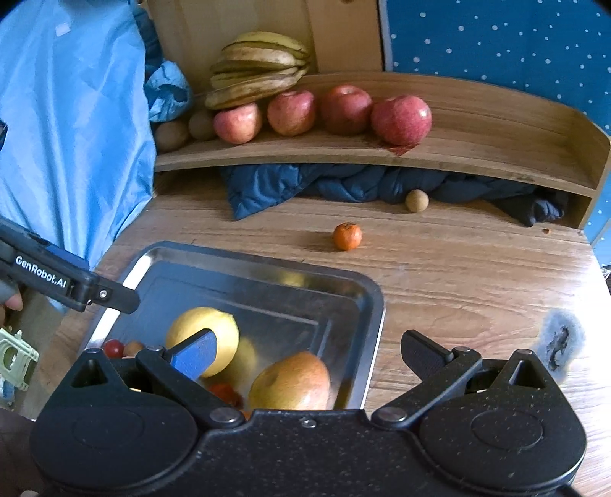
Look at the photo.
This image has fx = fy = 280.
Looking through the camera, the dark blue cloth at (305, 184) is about 34.7 cm away.
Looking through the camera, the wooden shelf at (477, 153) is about 27.4 cm away.
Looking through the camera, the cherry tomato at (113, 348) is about 23.3 cm away.
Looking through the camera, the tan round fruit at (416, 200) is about 30.7 cm away.
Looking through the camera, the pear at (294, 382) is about 16.5 cm away.
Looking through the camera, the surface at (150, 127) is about 37.3 cm away.
